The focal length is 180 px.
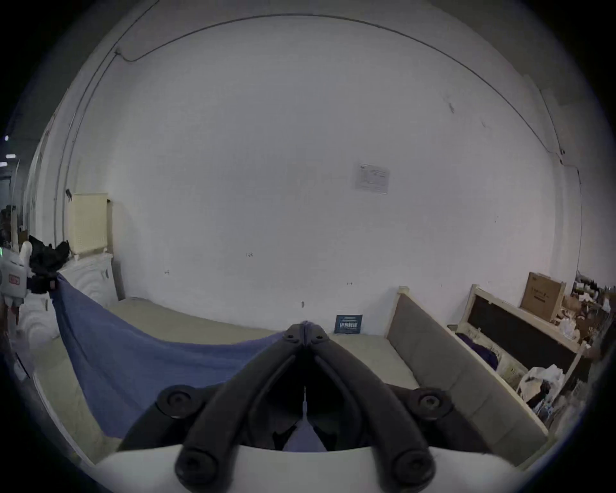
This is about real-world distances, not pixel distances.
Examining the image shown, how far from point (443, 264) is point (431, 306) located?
331 mm

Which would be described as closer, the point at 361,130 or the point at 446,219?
the point at 361,130

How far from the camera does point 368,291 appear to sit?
1086 mm

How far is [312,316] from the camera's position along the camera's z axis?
1098 millimetres

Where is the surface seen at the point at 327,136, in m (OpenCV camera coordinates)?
(0.110, -0.638, 0.930)

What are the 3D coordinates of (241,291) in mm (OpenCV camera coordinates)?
(-408, 277, 1055)

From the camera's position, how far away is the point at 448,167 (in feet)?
3.179

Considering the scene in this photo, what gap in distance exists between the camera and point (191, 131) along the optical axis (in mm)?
876

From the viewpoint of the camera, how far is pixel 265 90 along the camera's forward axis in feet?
2.810

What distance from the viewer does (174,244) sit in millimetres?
993

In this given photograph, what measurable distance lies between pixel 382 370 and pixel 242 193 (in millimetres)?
1197

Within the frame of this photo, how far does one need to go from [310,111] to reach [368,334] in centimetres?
144.3

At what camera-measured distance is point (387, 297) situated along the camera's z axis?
109.9cm

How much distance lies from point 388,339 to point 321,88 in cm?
164.7

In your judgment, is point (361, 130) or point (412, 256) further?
point (412, 256)

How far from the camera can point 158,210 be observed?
951 millimetres

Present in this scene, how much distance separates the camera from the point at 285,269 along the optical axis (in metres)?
1.045

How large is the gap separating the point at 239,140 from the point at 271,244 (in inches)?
25.78

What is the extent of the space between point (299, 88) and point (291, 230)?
3.018ft

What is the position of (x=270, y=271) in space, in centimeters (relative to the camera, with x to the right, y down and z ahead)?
(-21.6, 14.3, 104.4)

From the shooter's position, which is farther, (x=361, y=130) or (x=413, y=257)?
(x=413, y=257)
